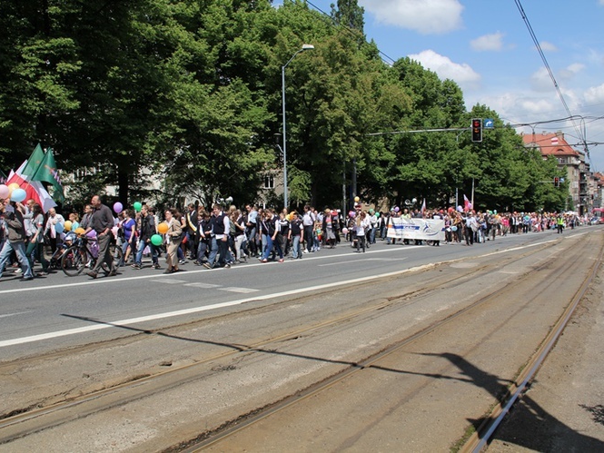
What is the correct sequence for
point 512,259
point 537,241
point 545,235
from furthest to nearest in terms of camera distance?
point 545,235 > point 537,241 > point 512,259

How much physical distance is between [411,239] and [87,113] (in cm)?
1717

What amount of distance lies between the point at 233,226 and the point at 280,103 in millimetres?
18721

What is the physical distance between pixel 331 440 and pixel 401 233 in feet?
86.2

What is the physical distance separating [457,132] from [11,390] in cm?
5708

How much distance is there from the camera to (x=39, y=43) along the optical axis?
1940 cm

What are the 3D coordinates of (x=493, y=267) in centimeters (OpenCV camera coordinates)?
(594, 127, 1717)

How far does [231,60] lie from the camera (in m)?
33.6

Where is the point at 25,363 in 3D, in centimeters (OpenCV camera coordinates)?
(-304, 151, 615)

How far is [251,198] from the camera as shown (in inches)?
1375

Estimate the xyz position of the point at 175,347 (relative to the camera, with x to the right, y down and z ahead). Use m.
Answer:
(-1.57, 1.50, 6.93)

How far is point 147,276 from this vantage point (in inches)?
564

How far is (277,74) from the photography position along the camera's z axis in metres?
33.8

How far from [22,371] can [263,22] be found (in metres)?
31.9

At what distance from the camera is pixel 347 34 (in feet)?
119

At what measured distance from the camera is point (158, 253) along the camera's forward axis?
17.5 metres

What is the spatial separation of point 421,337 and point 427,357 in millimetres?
1023

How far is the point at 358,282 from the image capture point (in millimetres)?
13082

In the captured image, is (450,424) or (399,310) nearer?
(450,424)

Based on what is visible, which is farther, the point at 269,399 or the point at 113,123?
the point at 113,123

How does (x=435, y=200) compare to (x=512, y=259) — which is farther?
(x=435, y=200)

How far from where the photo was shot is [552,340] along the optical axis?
24.9ft

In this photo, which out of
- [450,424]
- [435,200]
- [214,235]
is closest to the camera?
[450,424]
